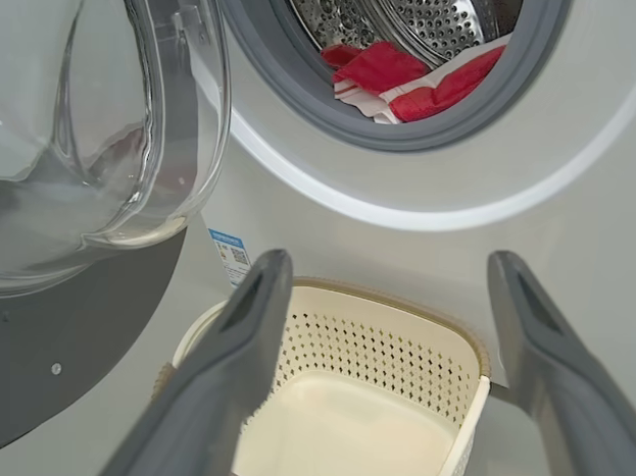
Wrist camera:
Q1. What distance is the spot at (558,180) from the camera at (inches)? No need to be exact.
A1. 14 in.

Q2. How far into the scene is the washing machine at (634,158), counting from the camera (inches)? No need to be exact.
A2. 12 in, roughly.

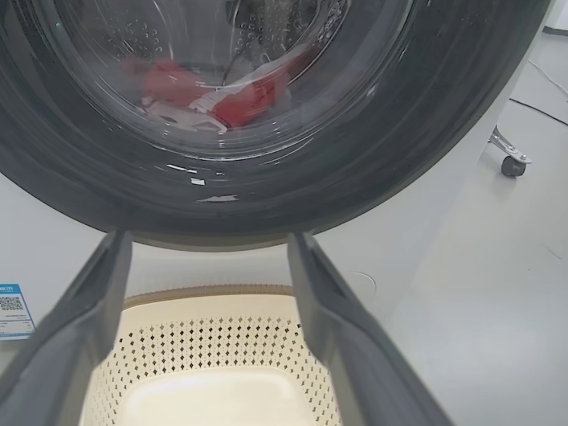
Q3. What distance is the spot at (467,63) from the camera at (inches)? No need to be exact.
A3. 12 in.

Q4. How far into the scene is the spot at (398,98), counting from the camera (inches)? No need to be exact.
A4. 13 in, roughly.

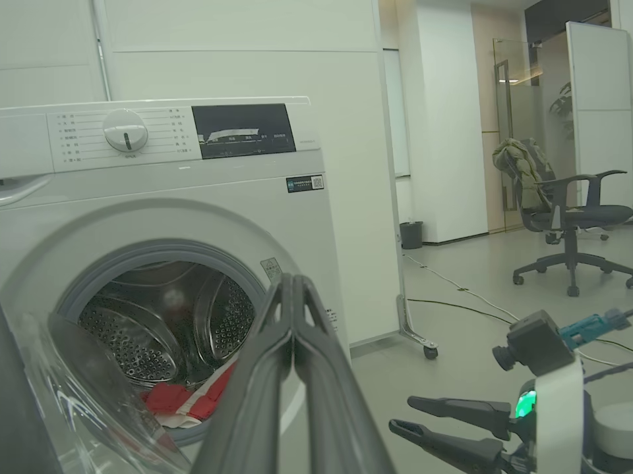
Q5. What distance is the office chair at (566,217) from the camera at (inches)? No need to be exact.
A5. 64 in.

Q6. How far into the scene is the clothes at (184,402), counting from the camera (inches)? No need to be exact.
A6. 20 in, roughly.

